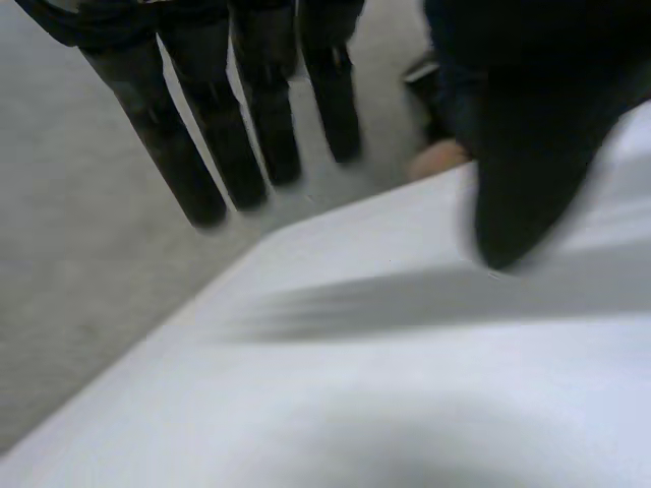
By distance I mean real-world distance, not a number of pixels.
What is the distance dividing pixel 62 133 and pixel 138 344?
38.4 cm

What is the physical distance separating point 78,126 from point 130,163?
0.100 meters

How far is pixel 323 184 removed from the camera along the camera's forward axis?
1.119 metres

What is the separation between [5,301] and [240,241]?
427 mm

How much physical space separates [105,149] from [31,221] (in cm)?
17.9

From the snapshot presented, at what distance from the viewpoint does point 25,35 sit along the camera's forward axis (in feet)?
2.179

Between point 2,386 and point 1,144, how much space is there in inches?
14.26

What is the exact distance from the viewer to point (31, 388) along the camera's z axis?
22.81 inches

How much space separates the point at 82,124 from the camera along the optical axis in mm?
699

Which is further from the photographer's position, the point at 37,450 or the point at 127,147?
the point at 127,147

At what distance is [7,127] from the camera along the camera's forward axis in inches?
24.44

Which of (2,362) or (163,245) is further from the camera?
(163,245)

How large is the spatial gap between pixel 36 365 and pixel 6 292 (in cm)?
11.6

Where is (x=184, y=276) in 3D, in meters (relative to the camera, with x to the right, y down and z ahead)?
(-0.277, 0.056, 0.780)

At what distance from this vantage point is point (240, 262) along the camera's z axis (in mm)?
846

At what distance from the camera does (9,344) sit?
57.1 centimetres

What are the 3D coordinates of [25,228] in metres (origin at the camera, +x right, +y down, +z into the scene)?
(-0.464, -0.030, 0.611)

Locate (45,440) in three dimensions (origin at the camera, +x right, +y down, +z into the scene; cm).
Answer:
(-38.0, 26.2, 53.5)

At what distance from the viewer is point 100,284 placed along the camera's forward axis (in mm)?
671

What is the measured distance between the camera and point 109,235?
696 mm

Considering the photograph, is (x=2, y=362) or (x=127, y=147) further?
(x=127, y=147)
